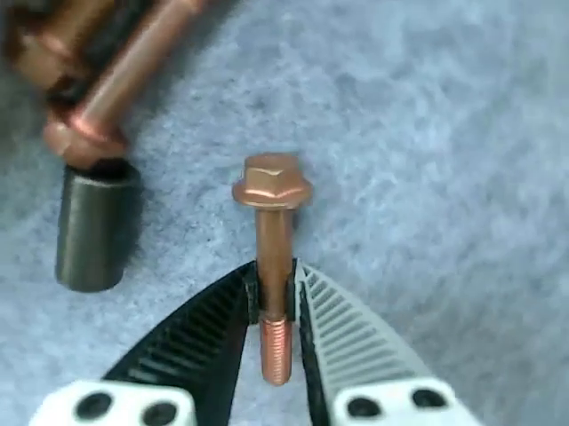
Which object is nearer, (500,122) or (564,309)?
(500,122)

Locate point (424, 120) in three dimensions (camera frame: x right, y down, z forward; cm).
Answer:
(3.4, -2.3, 9.8)

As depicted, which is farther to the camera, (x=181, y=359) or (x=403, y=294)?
(x=403, y=294)

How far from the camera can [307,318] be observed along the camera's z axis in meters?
0.10

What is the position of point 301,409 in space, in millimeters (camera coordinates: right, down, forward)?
(6, 71, 144)

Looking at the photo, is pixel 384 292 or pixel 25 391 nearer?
pixel 384 292

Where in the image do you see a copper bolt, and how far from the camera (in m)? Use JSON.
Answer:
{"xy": [271, 187], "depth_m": 0.094}

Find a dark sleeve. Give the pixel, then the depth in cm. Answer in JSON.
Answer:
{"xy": [93, 227], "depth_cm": 9.7}

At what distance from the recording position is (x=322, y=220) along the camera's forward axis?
111mm

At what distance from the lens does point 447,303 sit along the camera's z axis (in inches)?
4.81

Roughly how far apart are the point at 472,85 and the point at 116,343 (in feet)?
0.42

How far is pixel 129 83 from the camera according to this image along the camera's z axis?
0.285ft

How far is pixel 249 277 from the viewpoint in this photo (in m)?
0.11

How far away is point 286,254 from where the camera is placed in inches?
4.27

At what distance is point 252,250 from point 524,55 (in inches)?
3.26

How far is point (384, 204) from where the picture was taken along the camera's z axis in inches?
4.27

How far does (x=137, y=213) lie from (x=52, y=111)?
0.04m

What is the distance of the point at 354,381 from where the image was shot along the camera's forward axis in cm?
8.0

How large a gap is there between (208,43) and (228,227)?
0.157 feet
